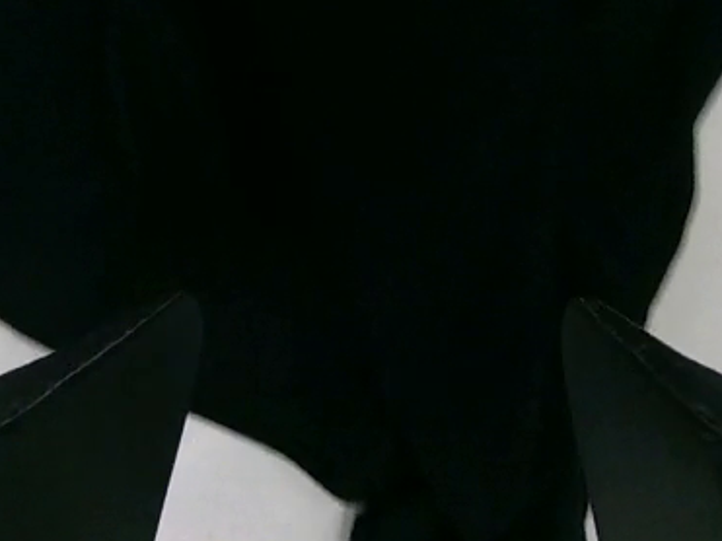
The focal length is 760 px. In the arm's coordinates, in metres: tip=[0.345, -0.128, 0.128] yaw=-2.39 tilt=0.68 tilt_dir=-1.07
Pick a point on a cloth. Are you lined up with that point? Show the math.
Cloth: pixel (341, 41)
Going straight down, the gripper lands at: (331, 203)
Offset right in the image ≈ 0.004 m
Offset up in the image ≈ 0.051 m
Image right, in the arm's axes = (cos(yaw), sin(yaw)) = (cos(-2.39), sin(-2.39)) = (-0.731, -0.683)
Image up, in the arm's axes = (-sin(yaw), cos(yaw)) = (0.683, -0.731)
Move = offset right × image right + offset up × image up = 0.004 × (-0.731, -0.683) + 0.051 × (0.683, -0.731) = (0.032, -0.040) m
Goal = tip + move = (0.345, -0.128) + (0.032, -0.040) = (0.377, -0.168) m
Length of the move = √(0.032² + (-0.040)²) = 0.051 m
Lined up (within 0.02 m)? 0.051 ≥ 0.02, so no
